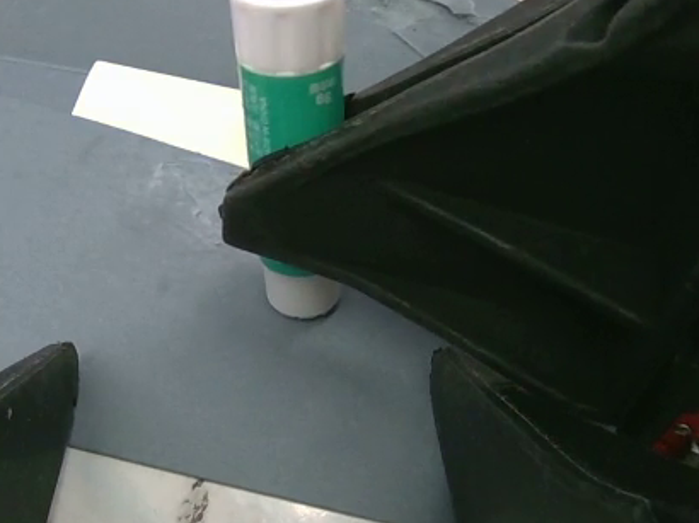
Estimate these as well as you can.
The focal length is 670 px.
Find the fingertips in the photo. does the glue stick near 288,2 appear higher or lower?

Higher.

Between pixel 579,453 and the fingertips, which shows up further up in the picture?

The fingertips.

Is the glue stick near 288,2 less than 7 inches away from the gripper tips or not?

Yes.

